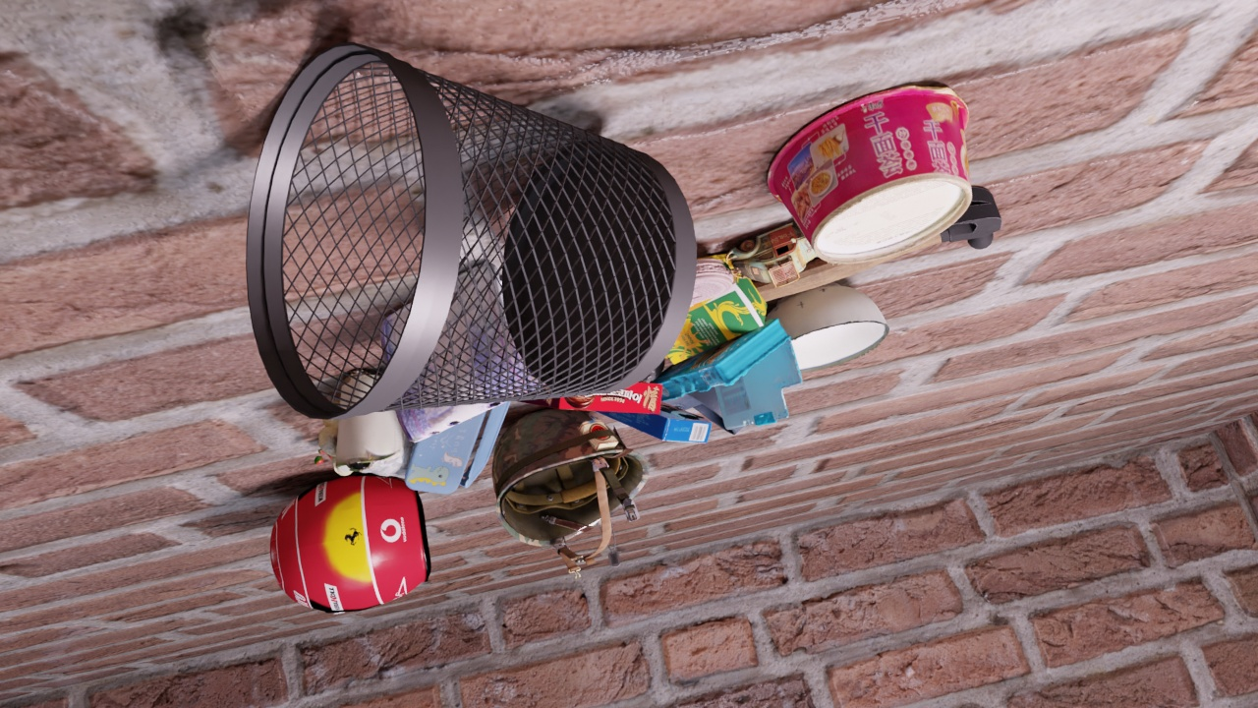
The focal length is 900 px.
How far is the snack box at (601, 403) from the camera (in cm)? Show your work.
Endpoints: (525, 402), (662, 401)
True span ≈ 16.3 cm
Span in the image = √((662 - 525)² + (402 - 401)²) = 137 px
Distance = focal length × true span / span in the image = 900 × 16.3 / 137 = 107.1 cm
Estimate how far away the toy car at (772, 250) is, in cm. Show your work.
Endpoints: (740, 271), (810, 244)
True span ≈ 7.5 cm
Span in the image = √((810 - 740)² + (271 - 244)²) = 75 px
Distance = focal length × true span / span in the image = 900 × 7.5 / 75 = 90.0 cm
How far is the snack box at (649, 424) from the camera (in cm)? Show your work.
Endpoints: (600, 413), (709, 420)
True span ≈ 14.5 cm
Span in the image = √((709 - 600)² + (420 - 413)²) = 109 px
Distance = focal length × true span / span in the image = 900 × 14.5 / 109 = 119.7 cm
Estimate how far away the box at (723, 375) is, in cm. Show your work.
Endpoints: (663, 403), (792, 341)
True span ≈ 16.7 cm
Span in the image = √((792 - 663)² + (403 - 341)²) = 143 px
Distance = focal length × true span / span in the image = 900 × 16.7 / 143 = 105.1 cm
